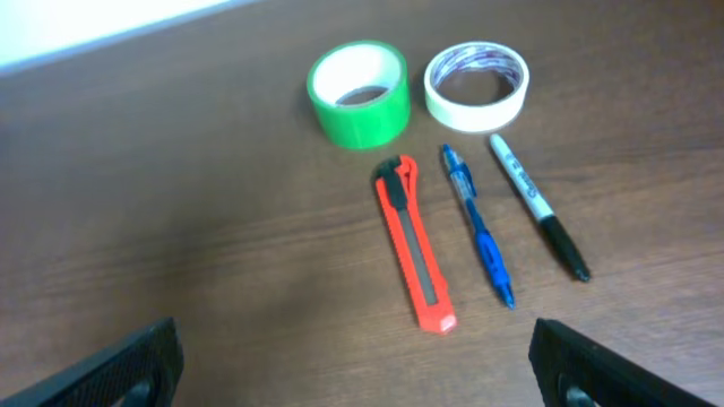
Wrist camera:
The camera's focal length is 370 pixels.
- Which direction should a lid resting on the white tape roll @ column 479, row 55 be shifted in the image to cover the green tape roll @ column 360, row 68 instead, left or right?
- Left.
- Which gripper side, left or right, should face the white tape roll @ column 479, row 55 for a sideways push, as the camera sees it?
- Right.
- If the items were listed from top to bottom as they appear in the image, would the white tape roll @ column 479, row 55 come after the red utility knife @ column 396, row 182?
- No.
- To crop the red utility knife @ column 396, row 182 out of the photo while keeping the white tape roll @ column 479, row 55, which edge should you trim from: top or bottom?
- Bottom.
